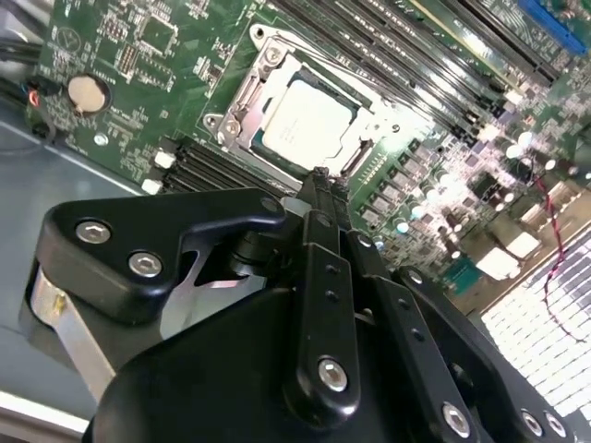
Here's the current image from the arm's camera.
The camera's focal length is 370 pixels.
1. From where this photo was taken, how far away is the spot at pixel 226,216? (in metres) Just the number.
0.097
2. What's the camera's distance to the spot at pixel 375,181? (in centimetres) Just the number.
23.4
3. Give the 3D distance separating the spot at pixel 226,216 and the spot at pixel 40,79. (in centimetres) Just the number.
17.4
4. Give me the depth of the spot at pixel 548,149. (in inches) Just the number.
8.8
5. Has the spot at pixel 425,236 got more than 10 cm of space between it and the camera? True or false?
true
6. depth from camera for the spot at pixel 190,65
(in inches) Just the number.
7.9
